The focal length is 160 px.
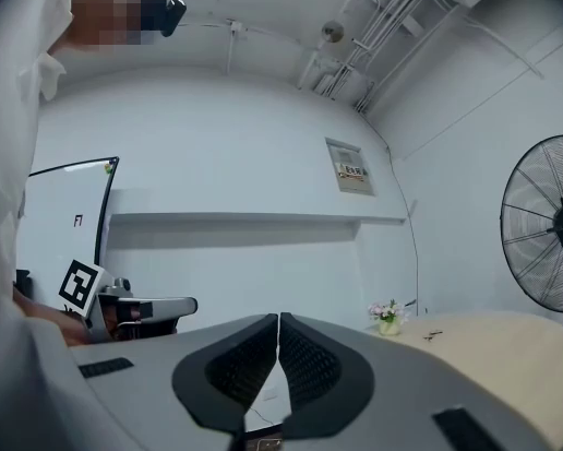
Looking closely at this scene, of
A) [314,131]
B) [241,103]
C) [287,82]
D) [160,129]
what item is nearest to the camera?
[160,129]

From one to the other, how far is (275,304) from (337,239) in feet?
2.245

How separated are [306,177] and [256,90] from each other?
3.467 ft

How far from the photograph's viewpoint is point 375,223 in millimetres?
1326

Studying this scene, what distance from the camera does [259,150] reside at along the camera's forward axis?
107.6 cm

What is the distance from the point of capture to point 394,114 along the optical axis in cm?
153.6

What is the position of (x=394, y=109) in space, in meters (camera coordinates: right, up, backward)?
(1.347, 1.408, -1.523)

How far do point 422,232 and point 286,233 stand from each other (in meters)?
1.385

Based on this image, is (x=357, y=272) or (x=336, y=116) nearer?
(x=357, y=272)

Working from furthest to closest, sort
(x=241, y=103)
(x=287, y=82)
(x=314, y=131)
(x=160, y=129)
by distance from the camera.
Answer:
(x=287, y=82) → (x=314, y=131) → (x=241, y=103) → (x=160, y=129)

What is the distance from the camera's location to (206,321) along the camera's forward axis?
2.539ft

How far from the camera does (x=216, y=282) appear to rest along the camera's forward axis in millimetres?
862

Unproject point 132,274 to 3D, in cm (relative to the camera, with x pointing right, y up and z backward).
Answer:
(-82.6, -26.3, -70.5)

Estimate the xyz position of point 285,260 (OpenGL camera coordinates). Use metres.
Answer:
(0.025, -0.226, -1.050)

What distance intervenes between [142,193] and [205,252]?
1.580 feet

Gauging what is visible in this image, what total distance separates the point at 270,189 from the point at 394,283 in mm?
1272

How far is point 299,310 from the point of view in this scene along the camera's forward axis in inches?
38.23

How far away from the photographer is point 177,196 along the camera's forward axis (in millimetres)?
792

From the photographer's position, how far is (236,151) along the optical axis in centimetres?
100.9

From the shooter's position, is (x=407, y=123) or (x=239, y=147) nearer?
(x=239, y=147)

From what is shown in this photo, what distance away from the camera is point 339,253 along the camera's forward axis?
4.002 feet

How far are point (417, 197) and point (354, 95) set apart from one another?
4.957 feet
